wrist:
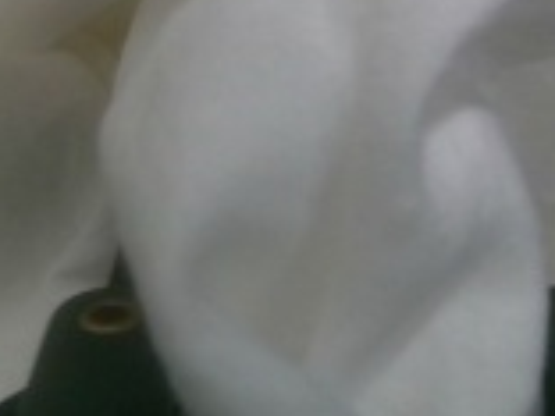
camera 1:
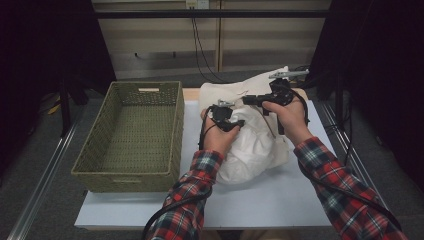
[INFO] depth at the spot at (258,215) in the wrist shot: 0.077 m
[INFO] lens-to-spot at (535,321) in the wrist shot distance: 0.076 m
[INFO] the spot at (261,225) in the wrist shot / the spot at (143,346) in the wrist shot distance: 0.016 m
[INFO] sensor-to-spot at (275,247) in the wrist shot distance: 0.078 m
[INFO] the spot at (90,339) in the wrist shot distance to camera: 0.076 m
